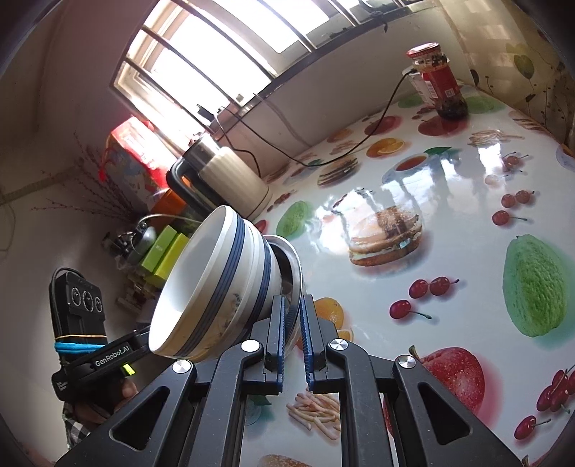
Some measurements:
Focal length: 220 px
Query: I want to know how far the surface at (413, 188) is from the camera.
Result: It's about 24.8 centimetres away.
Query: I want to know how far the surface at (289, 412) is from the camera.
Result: It's about 17.6 centimetres away.
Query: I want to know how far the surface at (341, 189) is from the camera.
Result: It's about 36.0 centimetres away.
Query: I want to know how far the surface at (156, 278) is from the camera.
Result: It's about 58.5 centimetres away.
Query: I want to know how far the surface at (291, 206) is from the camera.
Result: It's about 44.4 centimetres away.
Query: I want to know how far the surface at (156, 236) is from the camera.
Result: It's about 61.9 centimetres away.
